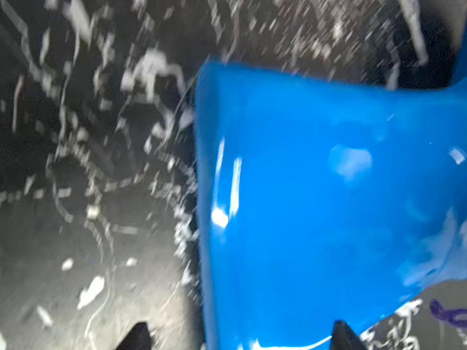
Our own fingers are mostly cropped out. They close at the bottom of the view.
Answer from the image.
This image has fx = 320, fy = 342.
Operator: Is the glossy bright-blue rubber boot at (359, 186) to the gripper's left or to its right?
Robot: Right.
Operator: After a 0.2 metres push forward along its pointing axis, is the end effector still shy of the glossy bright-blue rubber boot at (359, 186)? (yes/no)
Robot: No.
